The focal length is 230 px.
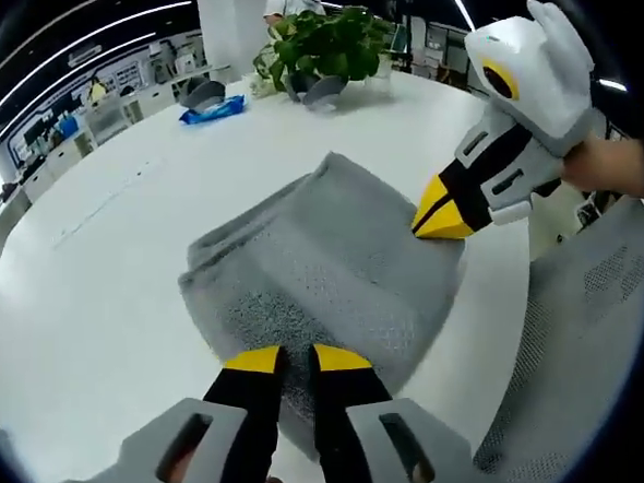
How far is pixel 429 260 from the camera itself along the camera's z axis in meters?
0.173

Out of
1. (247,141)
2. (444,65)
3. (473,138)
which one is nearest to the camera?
(473,138)

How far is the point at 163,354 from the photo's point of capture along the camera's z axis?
135 mm

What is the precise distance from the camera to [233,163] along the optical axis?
1.029ft

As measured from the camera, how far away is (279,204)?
216 millimetres

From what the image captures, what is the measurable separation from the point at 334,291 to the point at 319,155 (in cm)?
23.0

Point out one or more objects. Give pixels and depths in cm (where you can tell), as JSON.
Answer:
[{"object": "towel", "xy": [325, 266], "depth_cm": 17.2}, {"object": "potted plant", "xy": [325, 42]}, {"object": "table", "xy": [96, 304]}, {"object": "mesh chair", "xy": [576, 360]}]

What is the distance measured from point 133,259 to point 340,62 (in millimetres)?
551

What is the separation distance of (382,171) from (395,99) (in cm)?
46.7

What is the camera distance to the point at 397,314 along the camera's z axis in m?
0.147

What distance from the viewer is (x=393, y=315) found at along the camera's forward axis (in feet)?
0.482

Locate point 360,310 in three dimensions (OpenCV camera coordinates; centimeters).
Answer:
(2.6, 4.6, 14.9)

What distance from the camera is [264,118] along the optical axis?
17.65 inches

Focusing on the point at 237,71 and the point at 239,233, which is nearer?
the point at 239,233

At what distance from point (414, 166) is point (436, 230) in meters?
0.192

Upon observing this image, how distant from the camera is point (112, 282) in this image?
6.79 inches

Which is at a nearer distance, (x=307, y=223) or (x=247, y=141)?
(x=307, y=223)

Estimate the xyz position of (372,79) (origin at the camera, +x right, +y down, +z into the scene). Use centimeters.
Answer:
(16.6, -50.1, 58.0)
